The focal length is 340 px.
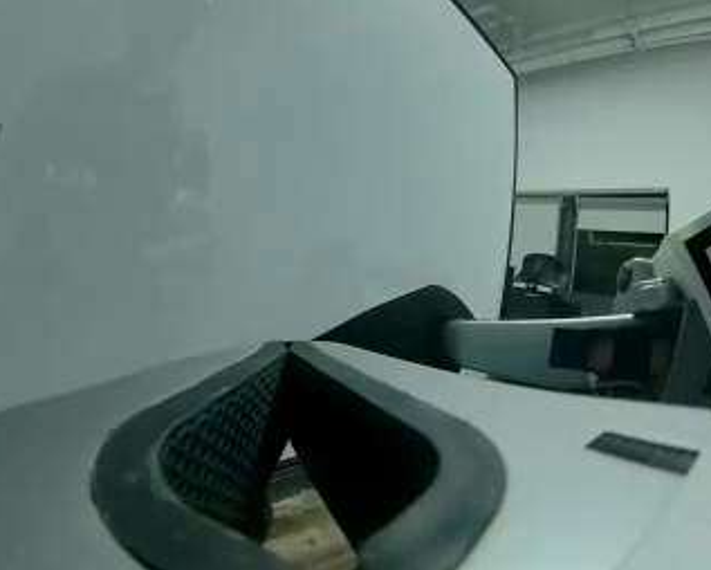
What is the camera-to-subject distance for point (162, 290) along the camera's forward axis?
264 mm

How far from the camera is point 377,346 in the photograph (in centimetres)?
19.8

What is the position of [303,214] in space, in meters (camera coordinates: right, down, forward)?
(-0.055, -0.075, 0.357)

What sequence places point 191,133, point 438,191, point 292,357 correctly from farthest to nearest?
point 438,191
point 191,133
point 292,357

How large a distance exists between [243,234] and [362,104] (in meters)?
0.23

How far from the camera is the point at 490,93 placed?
0.68 meters

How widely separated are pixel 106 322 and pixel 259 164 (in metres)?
0.20

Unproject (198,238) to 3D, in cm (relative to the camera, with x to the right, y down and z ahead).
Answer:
(-13.7, -3.6, 27.7)

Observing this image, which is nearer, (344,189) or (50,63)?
(50,63)

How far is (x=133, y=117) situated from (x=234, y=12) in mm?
151

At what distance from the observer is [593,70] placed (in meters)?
2.06

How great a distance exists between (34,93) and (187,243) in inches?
6.85

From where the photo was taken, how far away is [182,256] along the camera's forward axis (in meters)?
0.27

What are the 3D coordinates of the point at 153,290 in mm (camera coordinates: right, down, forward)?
(-167, 13, 259)

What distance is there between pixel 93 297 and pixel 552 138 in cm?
297.8

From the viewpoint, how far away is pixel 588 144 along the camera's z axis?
219.1 centimetres

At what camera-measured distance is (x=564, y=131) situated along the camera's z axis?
229.5cm

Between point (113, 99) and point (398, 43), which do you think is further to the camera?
point (398, 43)

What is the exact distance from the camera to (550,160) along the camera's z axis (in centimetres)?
238.4

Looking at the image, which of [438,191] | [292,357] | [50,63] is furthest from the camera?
[438,191]

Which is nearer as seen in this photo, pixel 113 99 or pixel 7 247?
pixel 7 247

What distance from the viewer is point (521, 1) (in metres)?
1.79

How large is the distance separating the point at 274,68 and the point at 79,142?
20.4 centimetres
